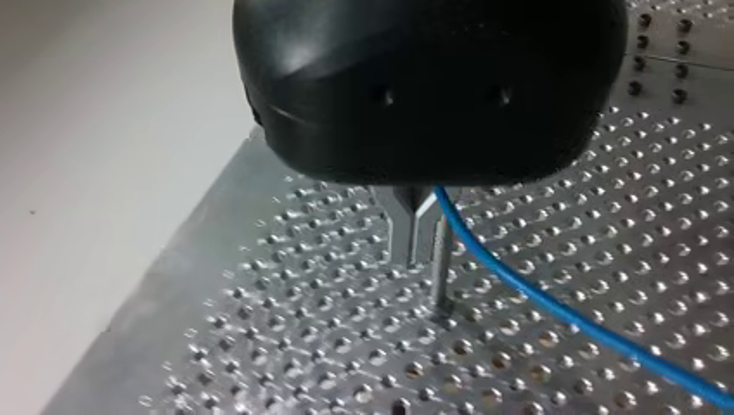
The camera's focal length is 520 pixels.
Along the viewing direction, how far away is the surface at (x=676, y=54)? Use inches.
It's about 16.0 inches away.
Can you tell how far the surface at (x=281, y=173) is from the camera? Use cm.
Looks like 35.9 centimetres.
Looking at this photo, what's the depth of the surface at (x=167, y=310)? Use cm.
Close to 30.1 centimetres.
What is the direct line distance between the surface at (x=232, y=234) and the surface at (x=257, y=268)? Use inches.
About 1.3 inches, straight-line.
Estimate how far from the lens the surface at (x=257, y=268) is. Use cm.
Roughly 31.5 centimetres.
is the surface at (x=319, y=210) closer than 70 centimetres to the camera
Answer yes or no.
Yes.
